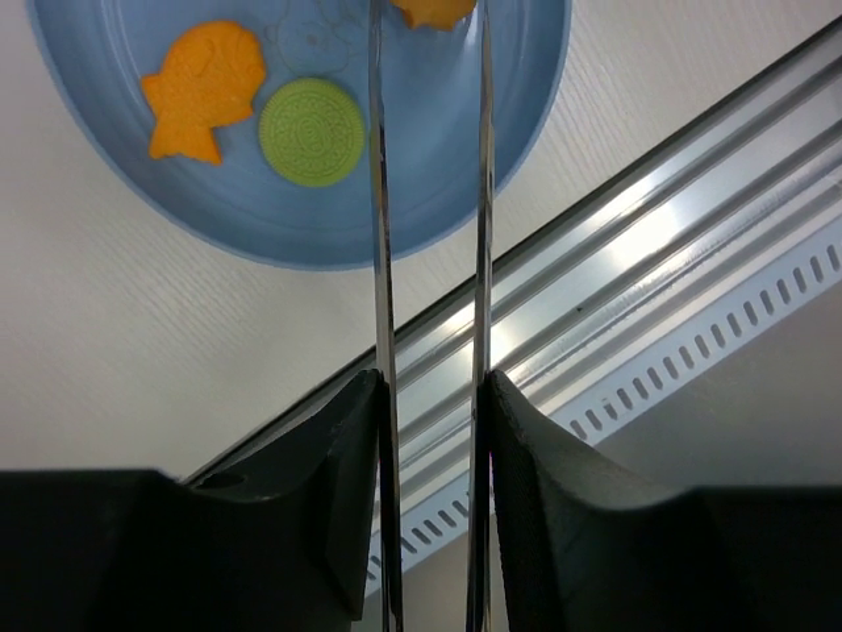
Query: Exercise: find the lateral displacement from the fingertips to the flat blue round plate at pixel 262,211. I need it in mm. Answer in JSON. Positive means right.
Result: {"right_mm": -77}
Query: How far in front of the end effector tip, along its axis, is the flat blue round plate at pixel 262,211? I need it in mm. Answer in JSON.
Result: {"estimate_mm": 104}
